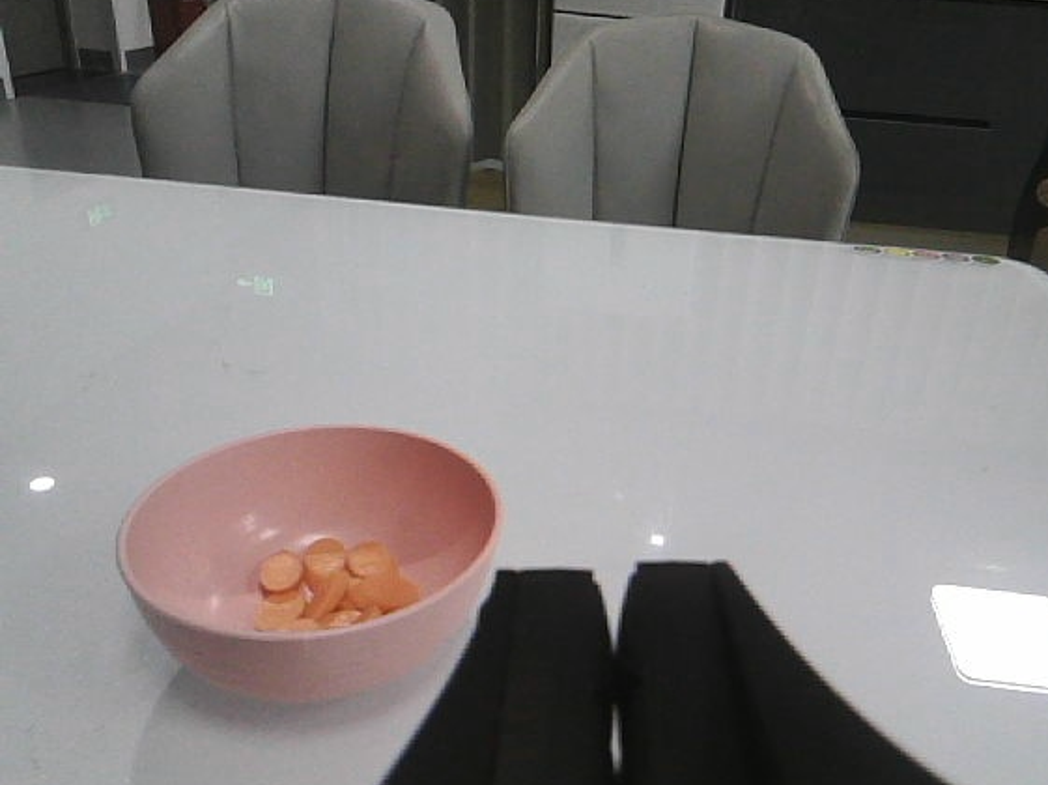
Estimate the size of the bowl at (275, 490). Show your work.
True size ≈ 12.2 cm
Edge pixels: (118, 564), (488, 564)
Size in pixels = 488 − 118 = 370 px
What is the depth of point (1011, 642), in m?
0.399
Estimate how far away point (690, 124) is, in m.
1.334
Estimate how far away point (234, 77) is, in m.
1.349
